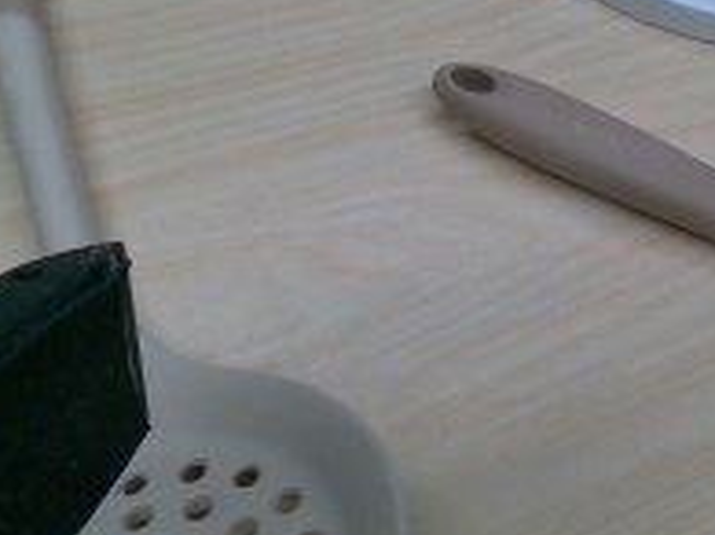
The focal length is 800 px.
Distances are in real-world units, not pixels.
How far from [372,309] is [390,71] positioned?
0.083m

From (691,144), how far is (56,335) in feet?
0.683

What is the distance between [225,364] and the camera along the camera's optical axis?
204mm

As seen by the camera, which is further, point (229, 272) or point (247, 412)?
point (229, 272)

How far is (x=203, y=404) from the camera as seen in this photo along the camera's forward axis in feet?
0.621

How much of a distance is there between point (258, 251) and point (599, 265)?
3.68 inches

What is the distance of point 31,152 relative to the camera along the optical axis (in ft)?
0.712

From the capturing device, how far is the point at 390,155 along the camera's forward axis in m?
0.235

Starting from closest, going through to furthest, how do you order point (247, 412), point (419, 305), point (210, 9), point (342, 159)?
point (247, 412)
point (419, 305)
point (342, 159)
point (210, 9)

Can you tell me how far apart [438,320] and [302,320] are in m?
0.035

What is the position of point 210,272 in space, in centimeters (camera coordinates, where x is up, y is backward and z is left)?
(-0.1, -21.7, 3.8)

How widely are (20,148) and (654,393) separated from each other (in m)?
0.175

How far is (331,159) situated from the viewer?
235 millimetres

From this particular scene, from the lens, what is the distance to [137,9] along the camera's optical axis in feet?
0.864

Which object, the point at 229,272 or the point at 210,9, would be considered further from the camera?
the point at 210,9

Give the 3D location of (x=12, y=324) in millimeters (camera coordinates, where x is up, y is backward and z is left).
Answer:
(-5, -78, 31)

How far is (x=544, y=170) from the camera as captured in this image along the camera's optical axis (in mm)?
231

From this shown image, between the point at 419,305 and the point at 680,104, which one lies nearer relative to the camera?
the point at 419,305

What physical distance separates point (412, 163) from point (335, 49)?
0.162 feet

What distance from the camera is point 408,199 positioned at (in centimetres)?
22.7

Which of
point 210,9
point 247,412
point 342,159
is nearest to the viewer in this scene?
point 247,412

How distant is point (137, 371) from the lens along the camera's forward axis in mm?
94

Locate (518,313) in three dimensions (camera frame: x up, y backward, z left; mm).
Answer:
(-12, -209, -43)
